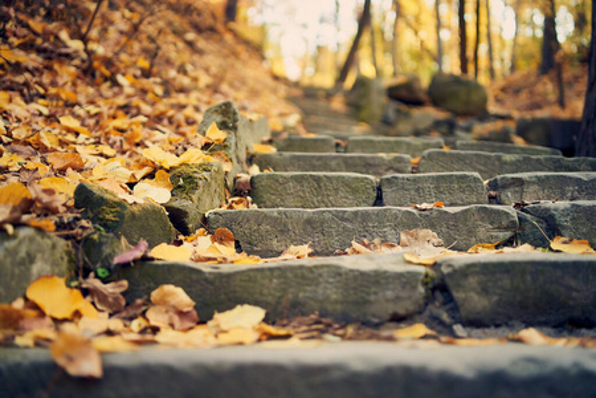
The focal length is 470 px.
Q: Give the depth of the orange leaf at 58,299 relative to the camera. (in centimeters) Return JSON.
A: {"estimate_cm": 76.7}
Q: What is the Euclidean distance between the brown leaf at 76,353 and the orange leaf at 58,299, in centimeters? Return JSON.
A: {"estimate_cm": 17.7}
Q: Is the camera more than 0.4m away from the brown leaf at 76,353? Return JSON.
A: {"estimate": true}
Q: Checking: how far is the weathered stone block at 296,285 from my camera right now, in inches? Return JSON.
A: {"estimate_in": 34.0}
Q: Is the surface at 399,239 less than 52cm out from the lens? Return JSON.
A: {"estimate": false}
